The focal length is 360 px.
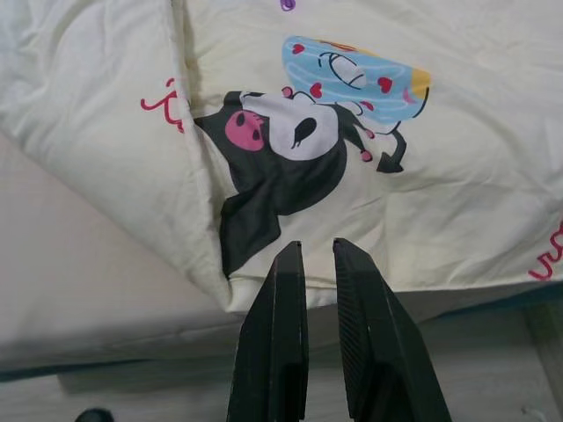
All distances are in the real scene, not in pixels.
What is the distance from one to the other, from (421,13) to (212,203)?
1.036ft

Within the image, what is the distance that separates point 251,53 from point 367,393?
1.115 feet

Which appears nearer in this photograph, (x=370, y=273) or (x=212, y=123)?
(x=370, y=273)

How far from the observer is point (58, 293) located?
0.312 metres

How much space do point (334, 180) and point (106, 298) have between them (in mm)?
223

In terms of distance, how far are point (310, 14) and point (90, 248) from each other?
1.083 feet

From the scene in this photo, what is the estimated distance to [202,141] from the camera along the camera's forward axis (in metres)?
0.293

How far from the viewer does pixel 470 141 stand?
11.33 inches

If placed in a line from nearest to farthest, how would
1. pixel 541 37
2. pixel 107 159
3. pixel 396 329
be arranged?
pixel 396 329, pixel 107 159, pixel 541 37

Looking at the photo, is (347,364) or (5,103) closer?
(347,364)

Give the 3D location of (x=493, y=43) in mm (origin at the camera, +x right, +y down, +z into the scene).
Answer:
(215, -164, 365)

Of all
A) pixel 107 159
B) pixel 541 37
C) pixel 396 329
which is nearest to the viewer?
pixel 396 329

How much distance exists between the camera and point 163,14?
1.115ft

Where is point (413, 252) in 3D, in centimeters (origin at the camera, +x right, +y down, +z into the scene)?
(10.3, 3.9, 28.3)

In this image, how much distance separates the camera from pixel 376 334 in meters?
0.072

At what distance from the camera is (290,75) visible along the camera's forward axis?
332 millimetres

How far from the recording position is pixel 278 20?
38.2cm

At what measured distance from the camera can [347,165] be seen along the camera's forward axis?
0.282m

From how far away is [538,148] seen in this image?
28.4 cm

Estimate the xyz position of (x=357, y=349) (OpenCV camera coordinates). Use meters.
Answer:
(0.016, 0.031, 0.076)

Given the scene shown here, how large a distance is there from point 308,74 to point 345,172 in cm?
11.2

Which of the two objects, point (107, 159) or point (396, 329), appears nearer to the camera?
point (396, 329)

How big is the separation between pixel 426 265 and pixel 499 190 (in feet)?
0.271
